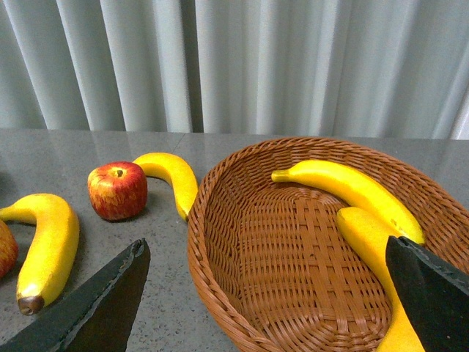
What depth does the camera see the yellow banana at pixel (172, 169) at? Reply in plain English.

The z-distance from the camera to the yellow banana at pixel (172, 169) is 0.412 m.

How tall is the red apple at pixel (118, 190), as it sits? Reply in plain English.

The red apple at pixel (118, 190) rises 0.061 m from the work surface.

